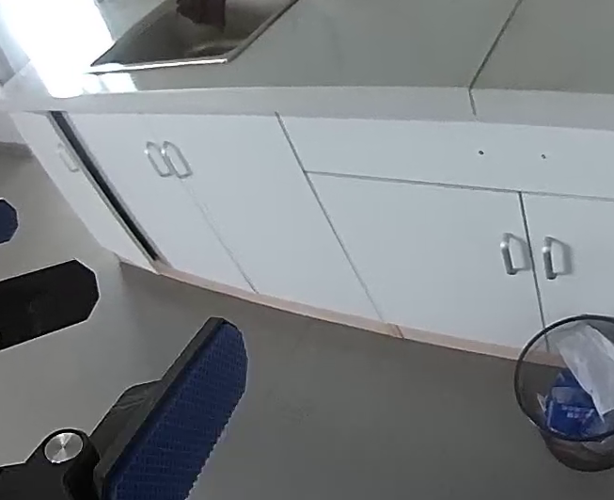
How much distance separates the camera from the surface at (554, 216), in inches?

32.5 in.

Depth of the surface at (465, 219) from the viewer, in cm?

93.6 cm.

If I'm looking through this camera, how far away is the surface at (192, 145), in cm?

120.0 cm.

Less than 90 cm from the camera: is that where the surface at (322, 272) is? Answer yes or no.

No.

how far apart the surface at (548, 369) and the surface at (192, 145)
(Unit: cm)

86.1 cm.

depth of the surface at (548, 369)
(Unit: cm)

107.0 cm.

